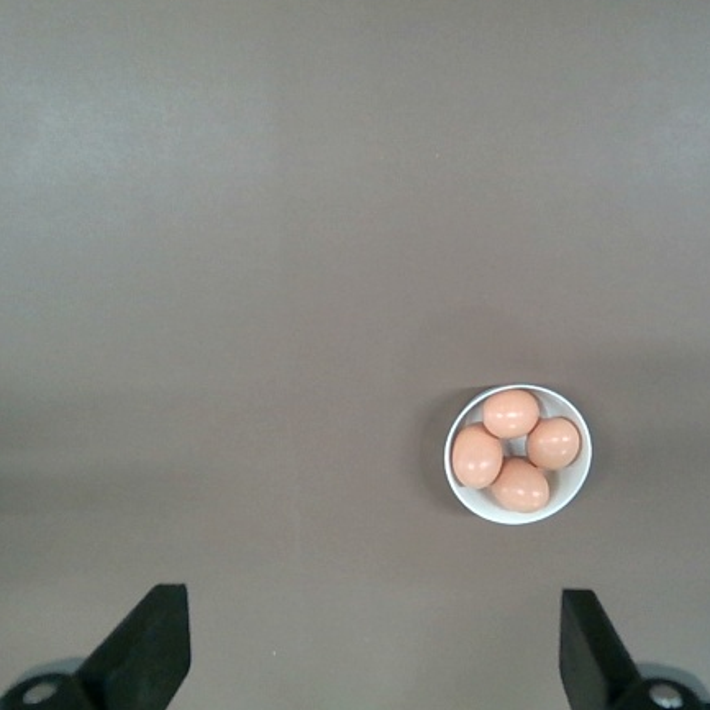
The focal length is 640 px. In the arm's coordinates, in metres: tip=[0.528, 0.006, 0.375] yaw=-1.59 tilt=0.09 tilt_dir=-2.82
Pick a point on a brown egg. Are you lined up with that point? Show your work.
Brown egg: at (522, 487)
Spot straight below the gripper: (390, 352)
Gap right in the picture: about 0.104 m
Gap up in the picture: about -0.102 m
Picture right, in the arm's axes = (cos(yaw), sin(yaw)) = (cos(-1.59), sin(-1.59)) = (-0.019, -1.000)
Picture up, in the arm's axes = (-sin(yaw), cos(yaw)) = (1.000, -0.019)
Move = gap right * picture right + gap up * picture up = 0.104 * (-0.019, -1.000) + (-0.102) * (1.000, -0.019) = (-0.104, -0.102) m
Goal = tip + move = (0.528, 0.006) + (-0.104, -0.102) = (0.424, -0.096) m
Distance to move = sqrt((-0.104)^2 + (-0.102)^2) = 0.146 m
Lined up (within 0.02 m)? 0.146 >= 0.02, so no
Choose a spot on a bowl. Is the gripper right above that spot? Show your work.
Bowl: at (566, 482)
Spot straight below the gripper: (390, 352)
Gap right in the picture: about 0.143 m
Gap up in the picture: about -0.105 m
Picture right, in the arm's axes = (cos(yaw), sin(yaw)) = (cos(-1.59), sin(-1.59)) = (-0.019, -1.000)
Picture up, in the arm's axes = (-sin(yaw), cos(yaw)) = (1.000, -0.019)
Move = gap right * picture right + gap up * picture up = 0.143 * (-0.019, -1.000) + (-0.105) * (1.000, -0.019) = (-0.108, -0.141) m
Goal = tip + move = (0.528, 0.006) + (-0.108, -0.141) = (0.420, -0.135) m
Distance to move = sqrt((-0.108)^2 + (-0.141)^2) = 0.178 m
Lined up (within 0.02 m)? 0.178 >= 0.02, so no
